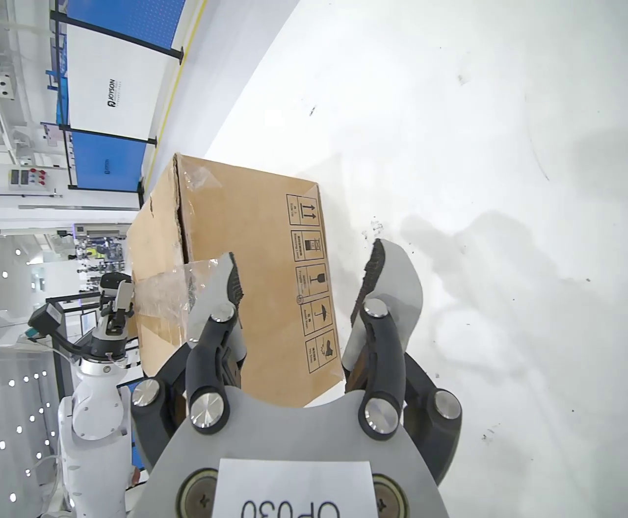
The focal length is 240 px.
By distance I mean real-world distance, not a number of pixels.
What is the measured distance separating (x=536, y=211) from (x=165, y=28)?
333.3 centimetres

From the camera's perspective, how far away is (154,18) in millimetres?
2082

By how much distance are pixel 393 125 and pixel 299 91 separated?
0.501 ft

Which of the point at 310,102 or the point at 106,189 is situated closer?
the point at 310,102

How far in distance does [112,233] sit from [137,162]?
146.4 cm

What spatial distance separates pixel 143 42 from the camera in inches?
87.84

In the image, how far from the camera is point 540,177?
14.0 centimetres

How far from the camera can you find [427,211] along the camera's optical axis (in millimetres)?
196

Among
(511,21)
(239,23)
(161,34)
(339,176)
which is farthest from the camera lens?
(161,34)

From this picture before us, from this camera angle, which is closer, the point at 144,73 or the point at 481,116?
the point at 481,116

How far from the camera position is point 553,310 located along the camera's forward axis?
0.457 ft

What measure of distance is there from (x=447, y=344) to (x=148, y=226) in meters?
0.33

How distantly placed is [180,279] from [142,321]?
0.23 m

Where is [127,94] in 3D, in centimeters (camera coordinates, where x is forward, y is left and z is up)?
(268.1, 201.2, 184.8)

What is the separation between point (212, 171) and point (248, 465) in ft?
0.66

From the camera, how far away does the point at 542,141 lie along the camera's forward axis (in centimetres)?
13.7

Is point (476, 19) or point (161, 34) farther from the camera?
point (161, 34)

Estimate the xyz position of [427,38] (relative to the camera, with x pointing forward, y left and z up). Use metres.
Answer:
(0.182, -0.107, 0.177)

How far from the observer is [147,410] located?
0.07m

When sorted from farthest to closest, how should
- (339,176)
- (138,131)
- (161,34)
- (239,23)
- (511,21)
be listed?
(138,131)
(161,34)
(239,23)
(339,176)
(511,21)

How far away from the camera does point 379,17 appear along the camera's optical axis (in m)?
0.21

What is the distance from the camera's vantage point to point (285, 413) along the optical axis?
5.9 cm

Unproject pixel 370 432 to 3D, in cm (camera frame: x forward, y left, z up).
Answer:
(5.4, -1.7, -4.3)
